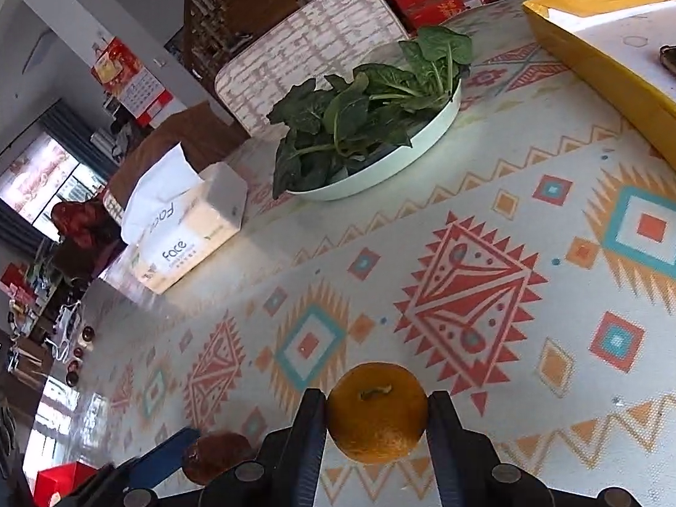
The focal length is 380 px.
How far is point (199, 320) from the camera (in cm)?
30.9
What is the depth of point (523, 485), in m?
0.071
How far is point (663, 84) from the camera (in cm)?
15.7
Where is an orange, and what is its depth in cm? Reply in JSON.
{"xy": [376, 406], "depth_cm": 10.9}
